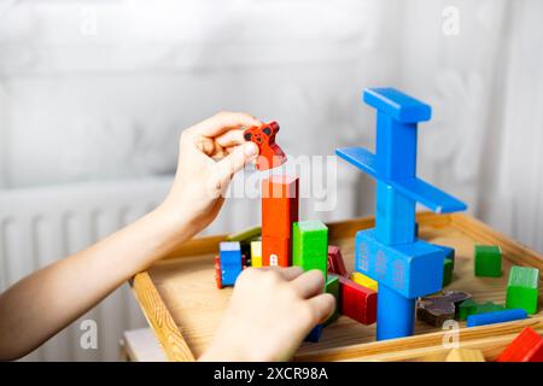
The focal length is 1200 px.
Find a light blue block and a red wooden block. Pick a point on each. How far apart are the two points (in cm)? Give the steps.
Light blue block: at (401, 264), depth: about 101.5 cm
Red wooden block: at (279, 205), depth: about 115.3 cm
Difference across the image: about 11.3 cm
Depth difference = 115.3 - 101.5 = 13.8 cm
Distance = sqrt(difference across the image^2 + depth difference^2) = sqrt(11.3^2 + 13.8^2) = 17.8 cm
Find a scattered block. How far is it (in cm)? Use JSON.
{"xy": [495, 317], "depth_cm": 107.9}
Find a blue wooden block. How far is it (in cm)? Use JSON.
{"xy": [403, 185], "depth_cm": 101.5}
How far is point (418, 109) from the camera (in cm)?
100.0
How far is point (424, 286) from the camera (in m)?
1.02
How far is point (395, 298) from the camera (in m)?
1.05
